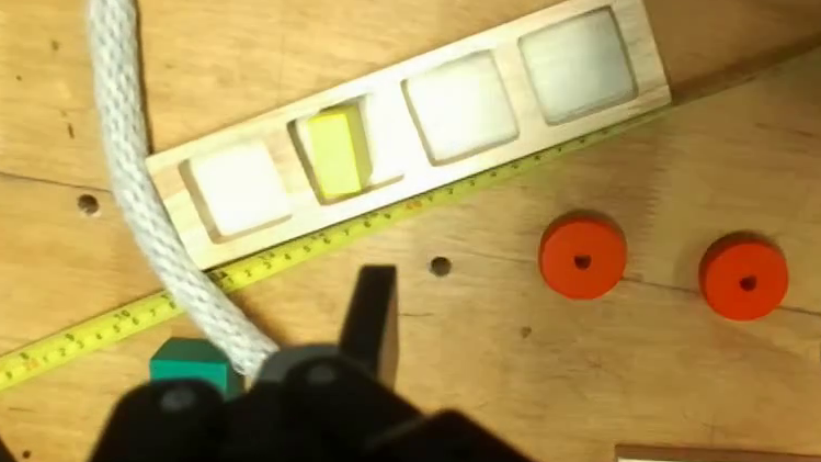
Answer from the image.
If a robot that mixes up left and right were told to grab the one on the right in this view, which of the yellow block at (337, 125) or the green block at (185, 358) would it grab?
the green block
If the yellow block at (337, 125) stays put and the green block at (185, 358) is nudged sideways toward it, is the green block at (185, 358) nudged left or right?
right
